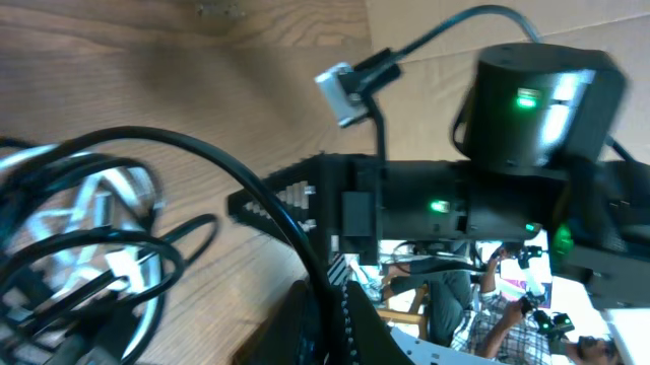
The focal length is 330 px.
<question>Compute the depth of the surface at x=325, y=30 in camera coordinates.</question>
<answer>about 627 mm</answer>
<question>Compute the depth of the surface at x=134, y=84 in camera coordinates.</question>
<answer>about 313 mm</answer>
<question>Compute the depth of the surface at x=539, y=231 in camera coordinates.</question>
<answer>about 196 mm</answer>
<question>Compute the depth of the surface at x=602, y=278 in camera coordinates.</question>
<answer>about 169 mm</answer>
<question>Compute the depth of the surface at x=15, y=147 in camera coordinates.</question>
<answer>about 238 mm</answer>
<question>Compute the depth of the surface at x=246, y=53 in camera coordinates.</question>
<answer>about 444 mm</answer>
